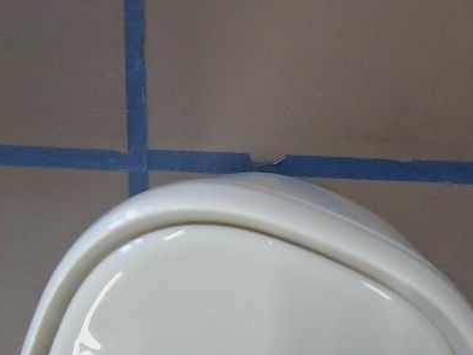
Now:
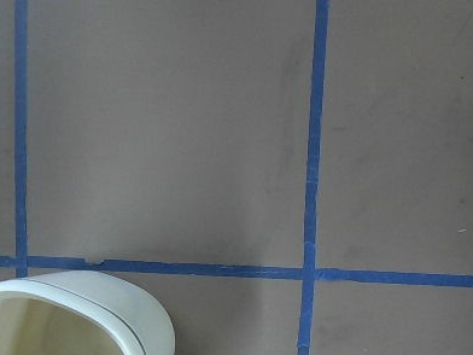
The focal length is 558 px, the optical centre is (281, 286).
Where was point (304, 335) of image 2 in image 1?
out of view
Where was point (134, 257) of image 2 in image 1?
[341, 151]
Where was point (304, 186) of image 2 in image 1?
out of view
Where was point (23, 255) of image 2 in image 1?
[140, 149]
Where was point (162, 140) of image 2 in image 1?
out of view
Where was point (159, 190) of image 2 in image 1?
[397, 18]
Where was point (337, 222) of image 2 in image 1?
out of view
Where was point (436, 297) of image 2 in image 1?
out of view
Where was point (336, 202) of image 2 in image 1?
out of view
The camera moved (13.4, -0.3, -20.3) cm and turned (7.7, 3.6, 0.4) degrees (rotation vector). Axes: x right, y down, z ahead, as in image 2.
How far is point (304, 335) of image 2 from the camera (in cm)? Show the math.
Match in image 1: out of view, so can't triangulate
Depth ≈ 47.4 cm
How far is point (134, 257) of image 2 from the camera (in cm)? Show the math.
Match in image 1: (341, 151)
Lens distortion: small
Corrected for the turn = (341, 151) rotated by (-7.7, -3.6, -0.4) degrees = (304, 229)
Disparity in x = 304 − 134 = 170 px
Pixels from centre = 304 − 281 = 23 px
Depth = (focal length × move right − pixels from centre × move ahead) ÷ disparity = (558 × 13.4 − 23 × (-20.3)) ÷ 170 = (7477.2 − (-466.9)) ÷ 170 = 7944.1 ÷ 170 = 46.7 cm
